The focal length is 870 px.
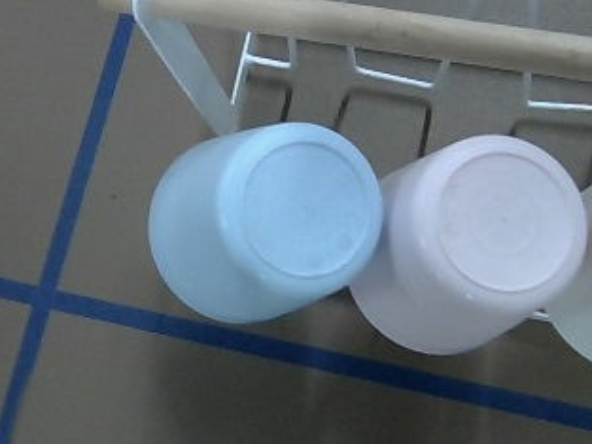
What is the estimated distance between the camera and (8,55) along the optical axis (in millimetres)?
474

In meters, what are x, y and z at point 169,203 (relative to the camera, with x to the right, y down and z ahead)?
(-0.046, -0.007, 0.319)

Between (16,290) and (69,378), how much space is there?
0.053m

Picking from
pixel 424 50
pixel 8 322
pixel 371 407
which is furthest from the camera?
pixel 8 322

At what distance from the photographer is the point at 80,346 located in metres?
0.438

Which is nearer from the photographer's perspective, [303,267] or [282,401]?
[303,267]

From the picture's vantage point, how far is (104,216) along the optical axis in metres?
0.449

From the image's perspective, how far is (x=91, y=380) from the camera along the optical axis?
434mm

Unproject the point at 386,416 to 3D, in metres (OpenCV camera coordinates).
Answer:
(0.043, 0.091, 0.413)

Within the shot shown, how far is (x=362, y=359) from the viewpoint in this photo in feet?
1.376

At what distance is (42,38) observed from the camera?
473 mm

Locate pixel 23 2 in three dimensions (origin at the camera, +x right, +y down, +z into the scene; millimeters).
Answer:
(-149, -121, 479)

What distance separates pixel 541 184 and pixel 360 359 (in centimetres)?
17.6

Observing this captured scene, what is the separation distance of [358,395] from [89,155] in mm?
184

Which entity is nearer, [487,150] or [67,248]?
[487,150]

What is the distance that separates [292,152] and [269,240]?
1.15 inches

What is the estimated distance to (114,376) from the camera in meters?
0.433

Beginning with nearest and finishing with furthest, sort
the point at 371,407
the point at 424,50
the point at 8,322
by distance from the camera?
1. the point at 424,50
2. the point at 371,407
3. the point at 8,322

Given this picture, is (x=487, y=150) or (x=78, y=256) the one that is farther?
(x=78, y=256)

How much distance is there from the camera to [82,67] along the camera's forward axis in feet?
1.534

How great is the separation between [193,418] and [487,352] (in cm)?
14.3

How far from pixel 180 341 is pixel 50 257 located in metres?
0.081

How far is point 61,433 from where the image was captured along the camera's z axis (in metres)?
0.430
